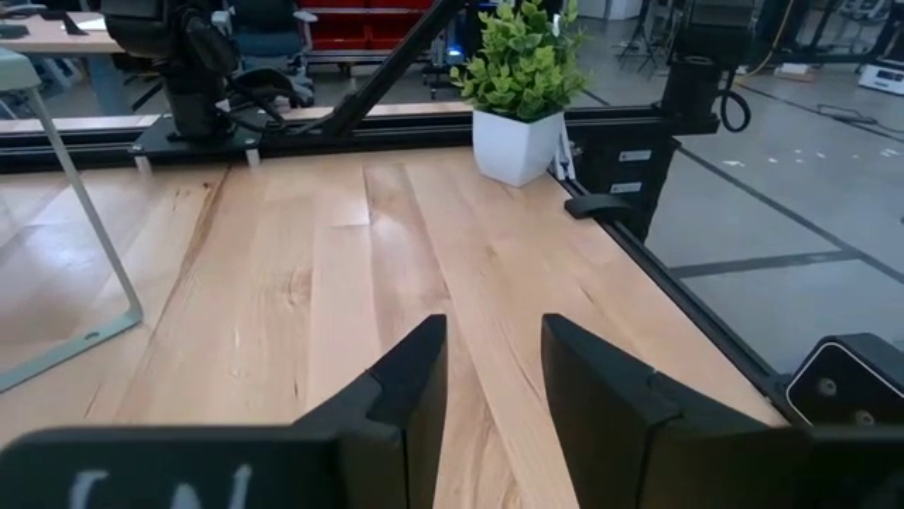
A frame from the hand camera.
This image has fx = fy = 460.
How far away does the potted plant at [520, 79] sit from the point where this was shot?
A. 179 mm
B. 841 mm
C. 1823 mm
D. 388 mm
Answer: D.
Which side of the fingers is the potted plant at [520, 79] on, and how far over?
A. right: 44 mm
B. left: 44 mm
Answer: A.
